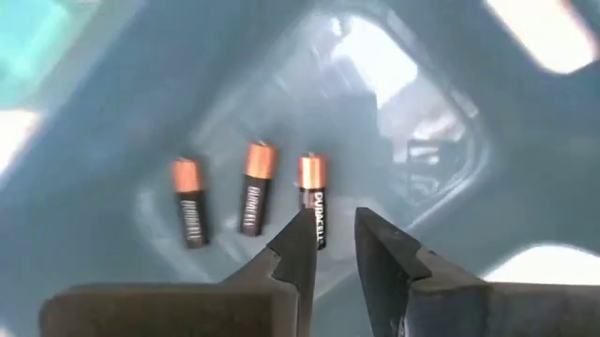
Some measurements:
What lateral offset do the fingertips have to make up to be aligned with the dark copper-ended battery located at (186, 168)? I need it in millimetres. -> left by 73
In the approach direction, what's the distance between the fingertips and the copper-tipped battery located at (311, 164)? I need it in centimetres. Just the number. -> 4.8
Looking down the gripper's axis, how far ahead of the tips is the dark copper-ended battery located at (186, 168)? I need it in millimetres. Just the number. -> 57
